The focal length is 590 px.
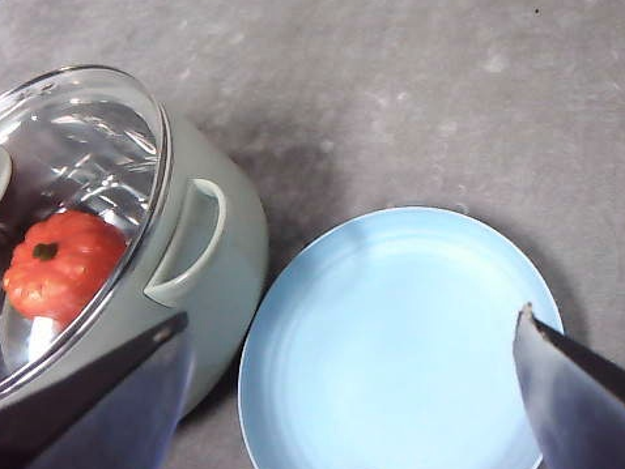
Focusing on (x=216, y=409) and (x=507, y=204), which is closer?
(x=507, y=204)

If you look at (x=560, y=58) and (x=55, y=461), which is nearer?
(x=55, y=461)

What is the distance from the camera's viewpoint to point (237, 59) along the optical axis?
57.1 centimetres

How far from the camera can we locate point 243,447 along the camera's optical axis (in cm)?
38.7

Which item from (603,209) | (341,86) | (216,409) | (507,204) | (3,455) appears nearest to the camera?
(3,455)

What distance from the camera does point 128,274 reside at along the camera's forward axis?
1.024 feet

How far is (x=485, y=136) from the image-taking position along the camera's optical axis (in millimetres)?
409

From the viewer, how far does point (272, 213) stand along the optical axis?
464 mm

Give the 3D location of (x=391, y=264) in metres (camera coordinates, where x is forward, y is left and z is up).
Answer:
(0.393, -0.053, -0.020)

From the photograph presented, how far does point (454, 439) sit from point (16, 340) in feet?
0.988

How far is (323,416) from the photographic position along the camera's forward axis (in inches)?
14.49

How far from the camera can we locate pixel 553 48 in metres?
0.416

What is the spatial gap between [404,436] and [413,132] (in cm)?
21.9

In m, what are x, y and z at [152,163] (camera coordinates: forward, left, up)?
(0.444, 0.118, 0.052)

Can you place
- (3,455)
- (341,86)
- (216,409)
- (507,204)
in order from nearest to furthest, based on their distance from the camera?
(3,455) → (507,204) → (216,409) → (341,86)

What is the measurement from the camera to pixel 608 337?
31.8 cm

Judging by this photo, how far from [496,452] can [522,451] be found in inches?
0.59

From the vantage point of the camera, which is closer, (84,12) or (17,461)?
(17,461)

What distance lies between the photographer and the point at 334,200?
1.455ft

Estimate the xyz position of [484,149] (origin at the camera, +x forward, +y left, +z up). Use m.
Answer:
(0.406, -0.121, 0.060)

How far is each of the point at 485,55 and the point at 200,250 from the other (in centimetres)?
26.5

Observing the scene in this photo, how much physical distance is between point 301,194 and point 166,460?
0.685 feet

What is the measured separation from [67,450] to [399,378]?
29.3 centimetres
